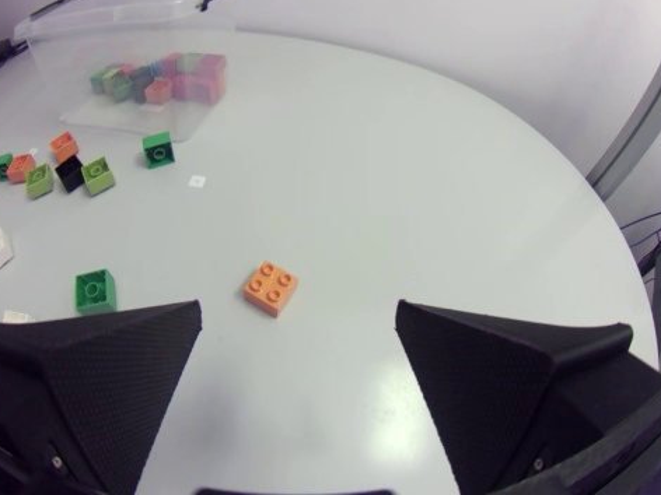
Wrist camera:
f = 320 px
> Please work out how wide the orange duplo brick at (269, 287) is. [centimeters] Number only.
3.3
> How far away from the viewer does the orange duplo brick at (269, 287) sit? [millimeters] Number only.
240
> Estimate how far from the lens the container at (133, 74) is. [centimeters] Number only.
27.3
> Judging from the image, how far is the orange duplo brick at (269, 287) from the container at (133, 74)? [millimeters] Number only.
258
